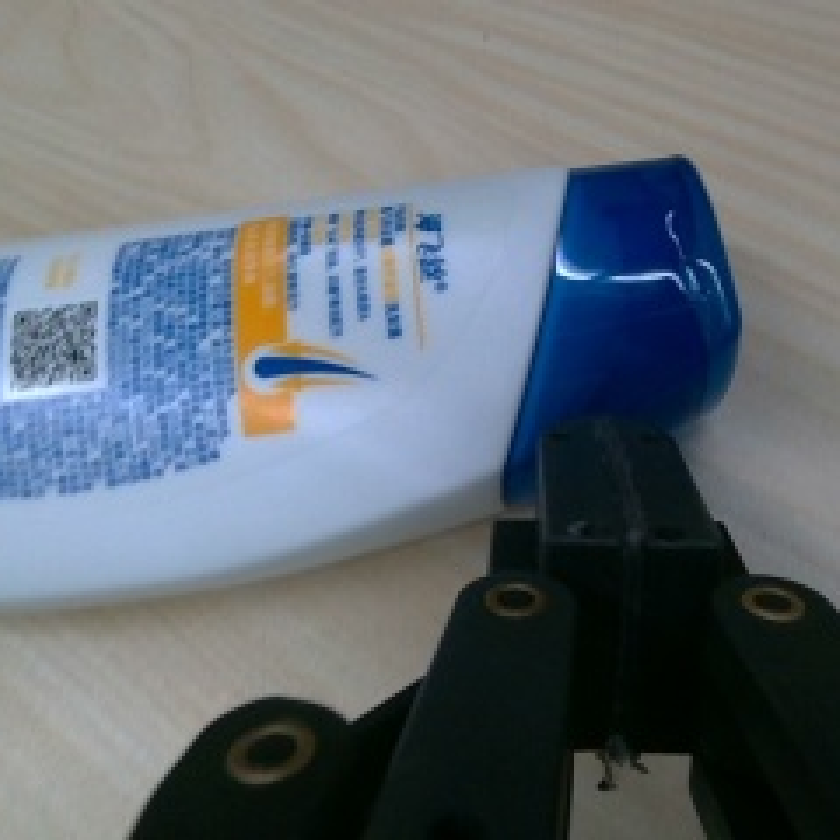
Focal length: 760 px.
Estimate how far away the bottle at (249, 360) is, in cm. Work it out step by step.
Actual size ≈ 5.5 cm
Opposite edges: (229, 214), (279, 571)
Size in pixels = √((279 - 229)² + (571 - 214)²) = 360 px
Distance = focal length · actual size / size in pixels = 760 · 5.5 / 360 = 11.6 cm
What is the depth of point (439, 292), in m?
0.109
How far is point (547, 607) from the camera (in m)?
0.070
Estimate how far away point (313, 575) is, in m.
0.127
